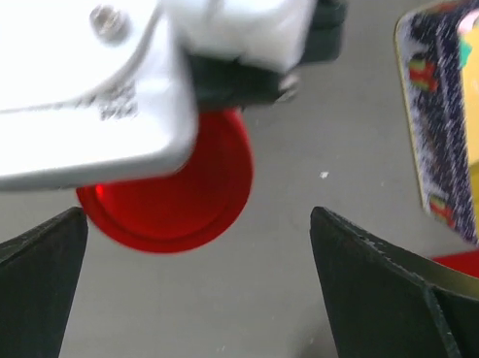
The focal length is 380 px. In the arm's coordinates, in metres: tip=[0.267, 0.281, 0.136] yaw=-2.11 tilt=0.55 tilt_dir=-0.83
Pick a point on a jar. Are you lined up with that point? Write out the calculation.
Jar: at (174, 198)
Spot straight below the gripper: (198, 218)
Gap right in the image ≈ -0.009 m
Gap up in the image ≈ 0.012 m
Image right, in the arm's axes = (cos(yaw), sin(yaw)) = (cos(-2.11), sin(-2.11)) = (-0.513, -0.858)
Image up, in the arm's axes = (-sin(yaw), cos(yaw)) = (0.858, -0.513)
Move = gap right · image right + gap up · image up = -0.009 · (-0.513, -0.858) + 0.012 · (0.858, -0.513) = (0.015, 0.002) m
New position = tip + move = (0.267, 0.281) + (0.015, 0.002) = (0.282, 0.283) m
Distance to move = √(0.015² + 0.002²) = 0.015 m
Lined up (within 0.02 m)? 0.015 < 0.02, so yes
